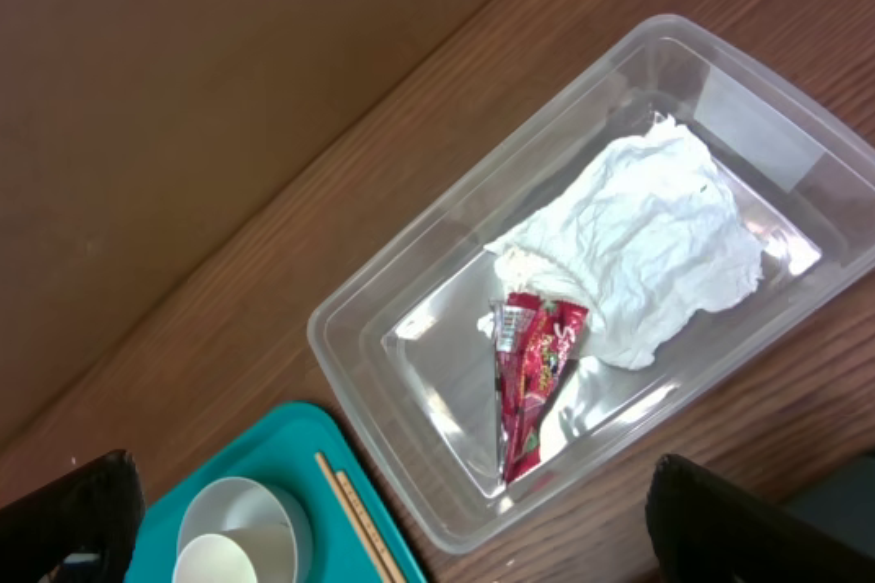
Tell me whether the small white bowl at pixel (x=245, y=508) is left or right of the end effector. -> left
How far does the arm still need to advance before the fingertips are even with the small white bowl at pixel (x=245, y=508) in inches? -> 11.0 inches
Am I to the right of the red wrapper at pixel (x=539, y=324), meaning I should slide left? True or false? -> false
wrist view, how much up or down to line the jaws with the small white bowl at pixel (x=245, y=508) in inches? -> down 12.3 inches
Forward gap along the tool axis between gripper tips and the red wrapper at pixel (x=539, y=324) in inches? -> 9.9 inches
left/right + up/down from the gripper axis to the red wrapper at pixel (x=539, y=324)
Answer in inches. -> right 3.9 inches, down 4.1 inches
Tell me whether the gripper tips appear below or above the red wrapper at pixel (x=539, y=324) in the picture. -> below
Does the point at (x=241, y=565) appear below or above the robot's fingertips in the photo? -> below
